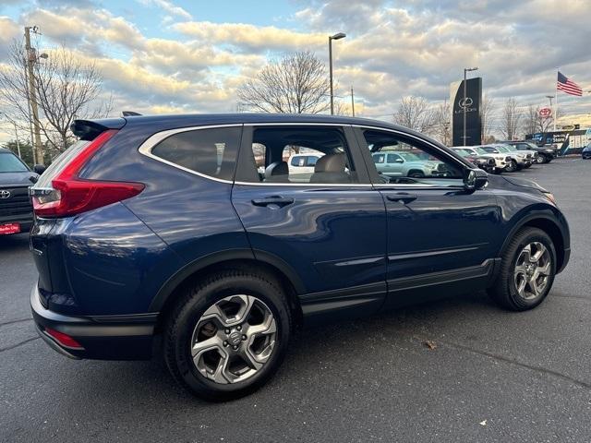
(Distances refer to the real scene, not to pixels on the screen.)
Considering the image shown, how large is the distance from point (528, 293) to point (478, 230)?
97cm

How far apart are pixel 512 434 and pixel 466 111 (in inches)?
1807

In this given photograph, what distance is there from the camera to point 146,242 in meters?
2.28

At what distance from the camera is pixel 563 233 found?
3947 mm

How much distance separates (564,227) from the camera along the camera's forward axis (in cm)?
396

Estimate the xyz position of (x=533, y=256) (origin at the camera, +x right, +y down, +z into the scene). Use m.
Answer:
(2.17, 0.32, 3.81)

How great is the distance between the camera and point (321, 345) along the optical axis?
10.8 ft

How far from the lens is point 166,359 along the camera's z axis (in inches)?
95.2

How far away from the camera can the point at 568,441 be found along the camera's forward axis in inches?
84.6

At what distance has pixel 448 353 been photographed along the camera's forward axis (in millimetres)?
3107

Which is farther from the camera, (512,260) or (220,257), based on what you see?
(512,260)

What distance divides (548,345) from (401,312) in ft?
3.89

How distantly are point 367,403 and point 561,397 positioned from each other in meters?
1.17

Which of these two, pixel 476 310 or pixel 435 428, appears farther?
pixel 476 310

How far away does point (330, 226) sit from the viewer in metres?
2.76

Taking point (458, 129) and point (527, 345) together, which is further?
point (458, 129)

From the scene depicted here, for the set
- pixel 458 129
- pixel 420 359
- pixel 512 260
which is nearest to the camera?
pixel 420 359

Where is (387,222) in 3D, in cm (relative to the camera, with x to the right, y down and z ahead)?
(65, 1, 297)

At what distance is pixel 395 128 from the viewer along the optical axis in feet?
10.7

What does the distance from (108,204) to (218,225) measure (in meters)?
0.60

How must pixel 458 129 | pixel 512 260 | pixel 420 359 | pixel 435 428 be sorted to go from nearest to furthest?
pixel 435 428 → pixel 420 359 → pixel 512 260 → pixel 458 129

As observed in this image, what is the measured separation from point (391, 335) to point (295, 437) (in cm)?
143

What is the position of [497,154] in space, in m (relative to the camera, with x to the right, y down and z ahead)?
(12.21, -4.05, 25.27)
